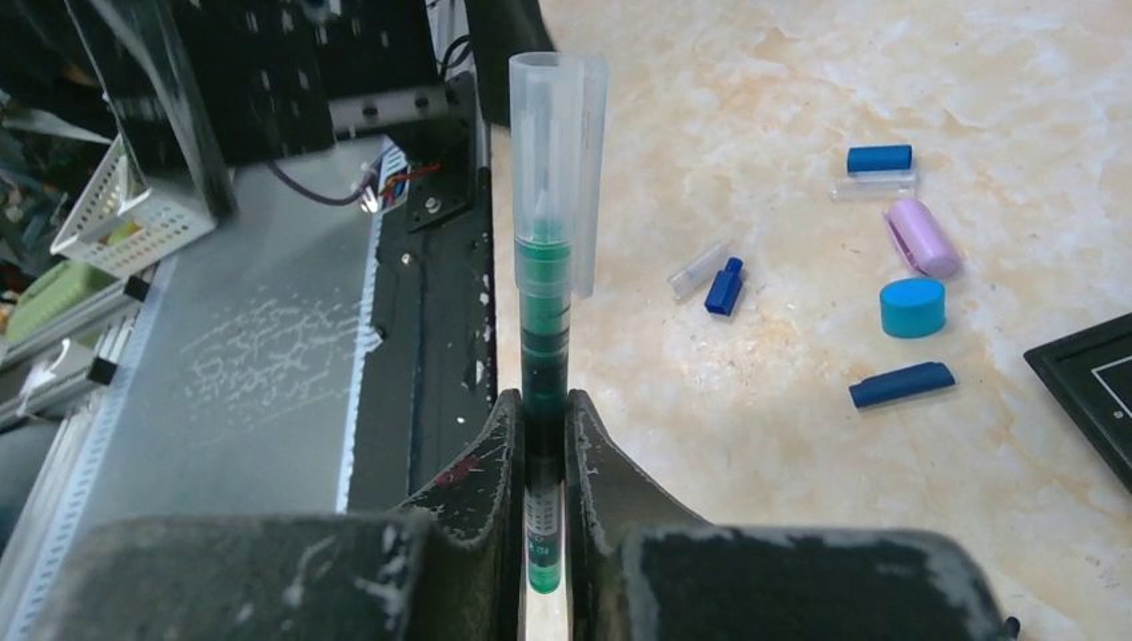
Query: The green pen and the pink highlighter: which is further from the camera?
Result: the pink highlighter
